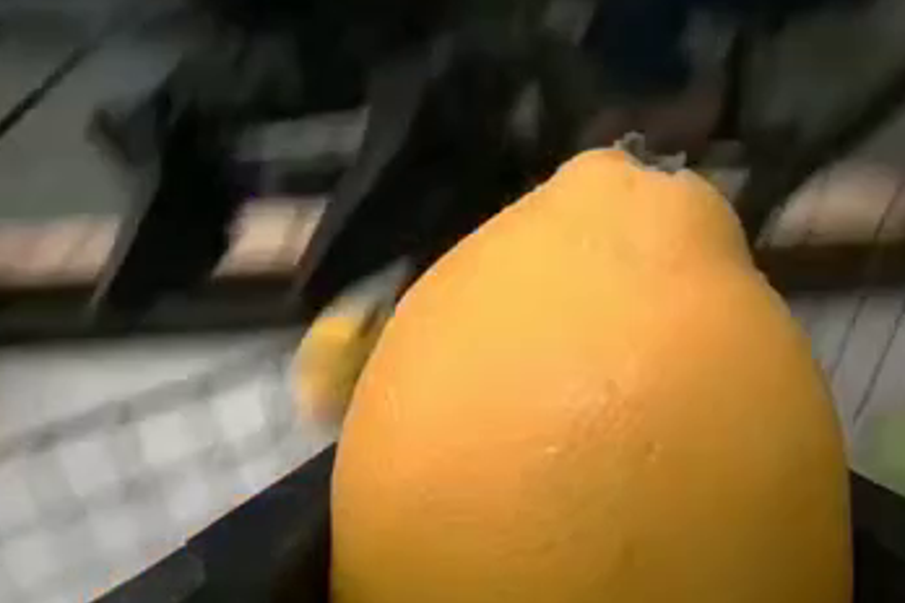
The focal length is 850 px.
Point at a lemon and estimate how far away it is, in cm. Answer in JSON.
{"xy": [594, 497], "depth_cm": 7.0}
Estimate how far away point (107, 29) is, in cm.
397.0
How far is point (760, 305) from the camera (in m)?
0.082
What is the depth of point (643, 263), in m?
0.079
